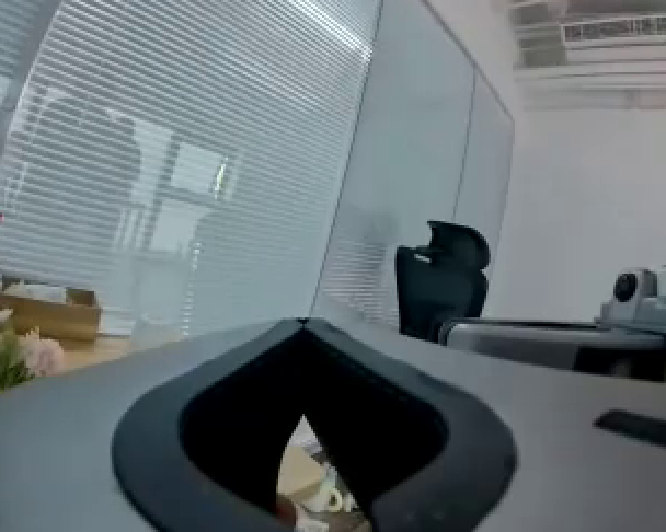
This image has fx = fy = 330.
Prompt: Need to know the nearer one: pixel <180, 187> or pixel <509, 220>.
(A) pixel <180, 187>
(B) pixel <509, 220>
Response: A

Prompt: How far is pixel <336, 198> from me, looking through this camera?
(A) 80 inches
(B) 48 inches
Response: B

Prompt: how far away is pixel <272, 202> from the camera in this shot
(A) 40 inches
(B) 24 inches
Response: A

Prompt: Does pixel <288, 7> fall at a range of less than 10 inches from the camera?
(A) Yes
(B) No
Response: B

